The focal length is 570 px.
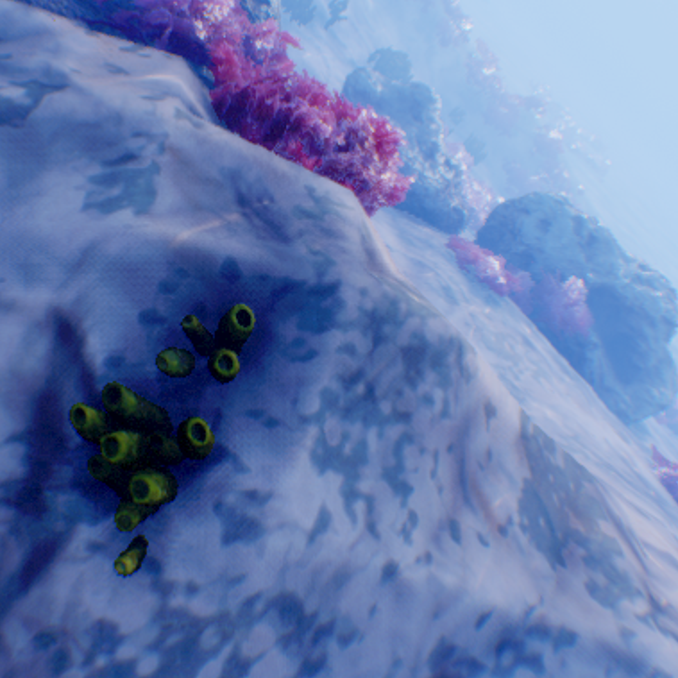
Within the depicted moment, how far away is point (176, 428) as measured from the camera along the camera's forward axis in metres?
2.94

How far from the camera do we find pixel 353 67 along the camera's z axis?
17.0 metres

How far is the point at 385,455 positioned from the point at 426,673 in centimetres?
127

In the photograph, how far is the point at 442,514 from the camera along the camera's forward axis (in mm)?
3581

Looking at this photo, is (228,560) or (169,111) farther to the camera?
(169,111)

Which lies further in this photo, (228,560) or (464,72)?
(464,72)

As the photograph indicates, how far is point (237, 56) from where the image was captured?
4683mm

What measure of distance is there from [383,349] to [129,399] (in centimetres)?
146

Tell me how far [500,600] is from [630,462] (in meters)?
6.81

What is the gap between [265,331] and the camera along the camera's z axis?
10.2ft

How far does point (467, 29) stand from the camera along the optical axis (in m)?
22.8

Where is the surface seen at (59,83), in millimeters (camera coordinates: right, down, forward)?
(-1762, -1611, 3253)

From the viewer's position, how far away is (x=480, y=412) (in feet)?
12.9

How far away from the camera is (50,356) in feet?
9.19

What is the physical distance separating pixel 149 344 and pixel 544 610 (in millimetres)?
2899

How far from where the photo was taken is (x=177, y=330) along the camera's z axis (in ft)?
9.78

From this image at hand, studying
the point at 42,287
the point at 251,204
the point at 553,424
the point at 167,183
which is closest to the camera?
the point at 42,287

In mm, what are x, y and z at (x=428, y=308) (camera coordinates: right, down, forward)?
(539, -209, 3683)

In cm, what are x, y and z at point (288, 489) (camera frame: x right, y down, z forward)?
(-27, 73, 297)

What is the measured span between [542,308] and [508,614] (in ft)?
30.4

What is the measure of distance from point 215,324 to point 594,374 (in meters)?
11.1

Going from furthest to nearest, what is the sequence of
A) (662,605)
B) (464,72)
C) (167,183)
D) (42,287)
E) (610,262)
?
1. (464,72)
2. (610,262)
3. (662,605)
4. (167,183)
5. (42,287)

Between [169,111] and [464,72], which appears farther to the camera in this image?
[464,72]
